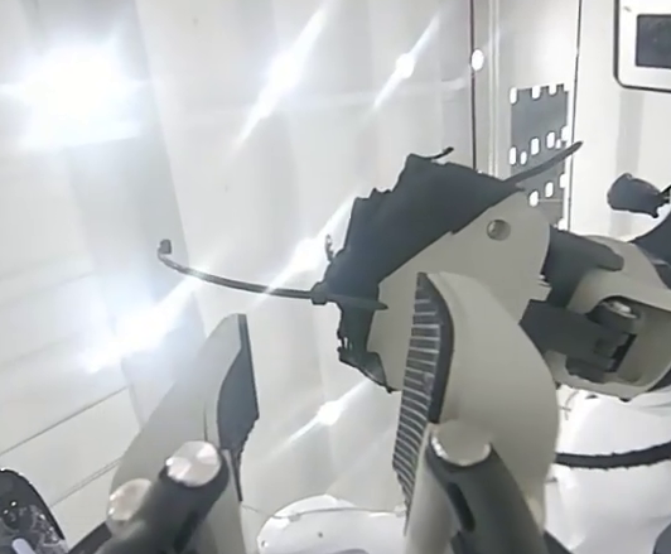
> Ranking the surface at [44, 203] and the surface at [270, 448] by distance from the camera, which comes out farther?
the surface at [270, 448]
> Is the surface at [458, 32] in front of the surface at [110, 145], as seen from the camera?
no
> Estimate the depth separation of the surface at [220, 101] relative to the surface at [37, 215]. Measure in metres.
The gap is 0.82 m.
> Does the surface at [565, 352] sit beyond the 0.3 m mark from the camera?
no
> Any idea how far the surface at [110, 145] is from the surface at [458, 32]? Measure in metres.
Approximately 4.62 m.
